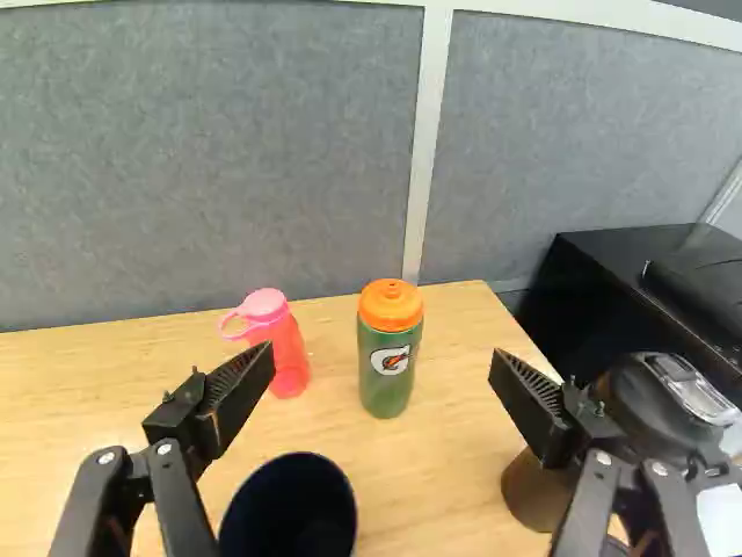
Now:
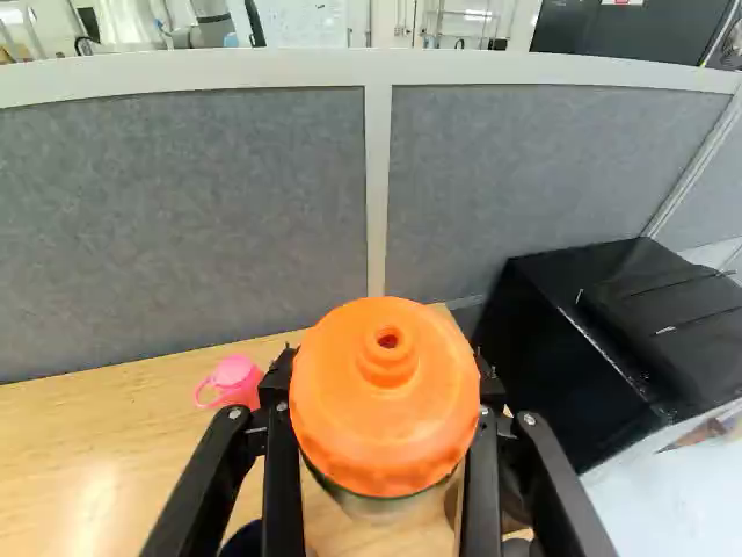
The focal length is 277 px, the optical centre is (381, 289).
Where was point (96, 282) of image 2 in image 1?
[124, 219]
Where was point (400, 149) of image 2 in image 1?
[455, 87]
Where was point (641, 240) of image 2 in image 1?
[699, 225]
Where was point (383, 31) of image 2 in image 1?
hidden
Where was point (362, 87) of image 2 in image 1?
[422, 8]
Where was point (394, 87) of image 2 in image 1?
[456, 12]
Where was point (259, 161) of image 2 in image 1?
[306, 88]
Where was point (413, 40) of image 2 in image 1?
hidden
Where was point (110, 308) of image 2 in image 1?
[136, 251]
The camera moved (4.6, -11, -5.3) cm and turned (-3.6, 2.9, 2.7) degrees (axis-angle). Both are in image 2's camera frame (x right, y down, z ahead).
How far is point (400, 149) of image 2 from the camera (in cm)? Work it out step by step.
Same point in image 1: (455, 87)
Lens distortion: small
Corrected for the turn = (455, 87) rotated by (3.6, -2.9, -2.7) degrees = (433, 58)
Parallax in y = 58 - 149 = -91 px
Pixels from centre = 58 - 289 = -231 px
Depth = (focal length * move down - pixels from centre * move ahead) / parallax = (277 * (-11) - (-231) * (-5.3)) / (-91) = (-3047 - 1224.3) / (-91) = -4271.3 / (-91) = 46.9 cm
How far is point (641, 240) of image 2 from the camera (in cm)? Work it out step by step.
Same point in image 1: (699, 225)
Lens distortion: too large to triangulate
Estimated depth ≈ 78.1 cm
